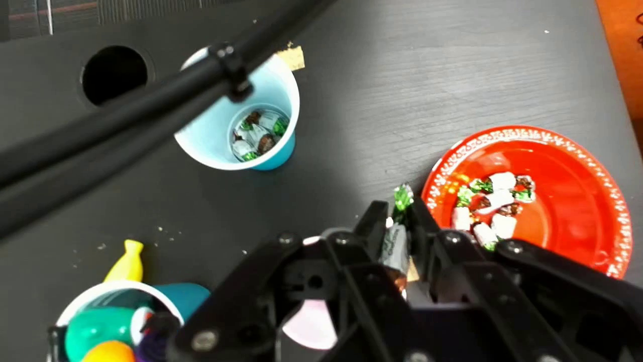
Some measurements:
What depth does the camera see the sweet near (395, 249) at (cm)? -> 12.8
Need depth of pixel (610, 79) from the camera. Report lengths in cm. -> 38.2
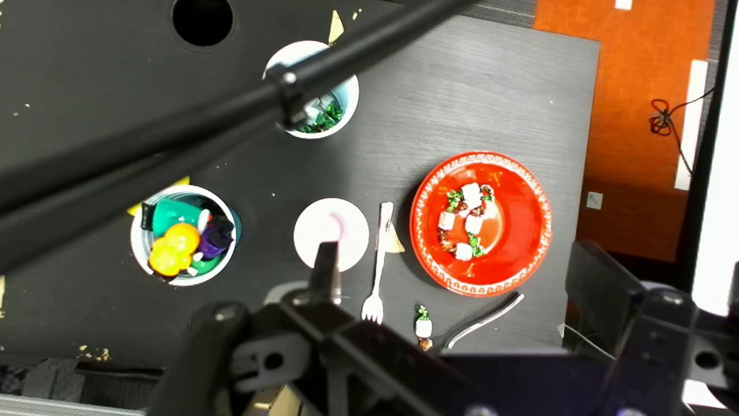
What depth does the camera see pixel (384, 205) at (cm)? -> 54.5
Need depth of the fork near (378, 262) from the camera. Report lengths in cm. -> 54.9
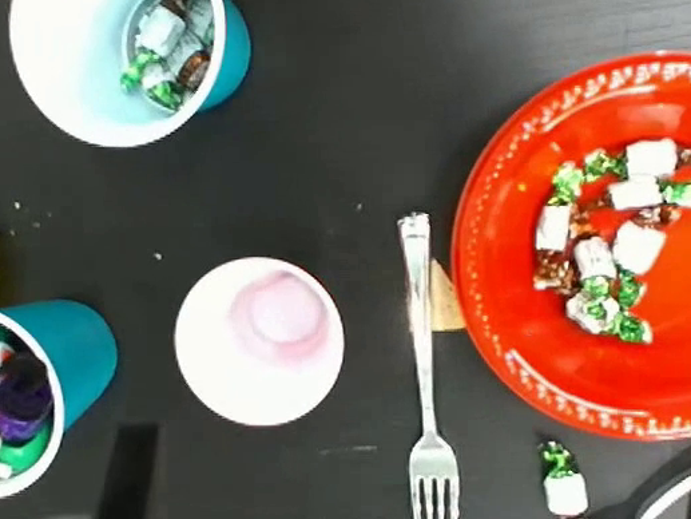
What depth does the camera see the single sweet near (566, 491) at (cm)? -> 53.8
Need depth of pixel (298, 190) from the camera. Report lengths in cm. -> 53.7
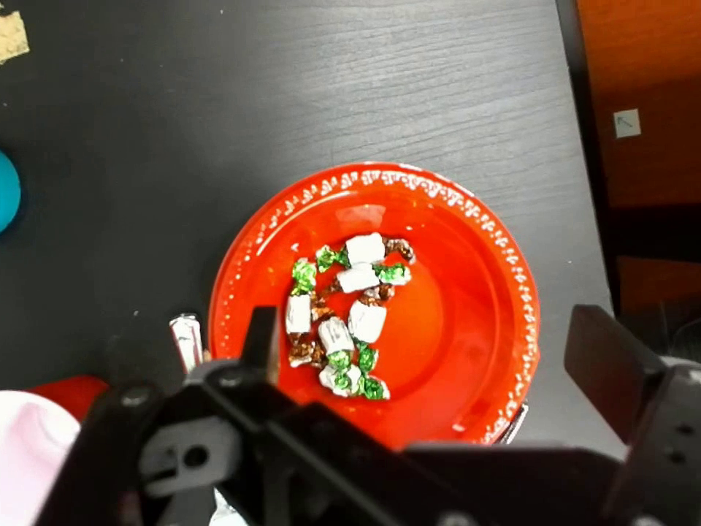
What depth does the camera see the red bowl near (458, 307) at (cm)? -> 33.0
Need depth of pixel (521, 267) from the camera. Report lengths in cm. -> 29.4
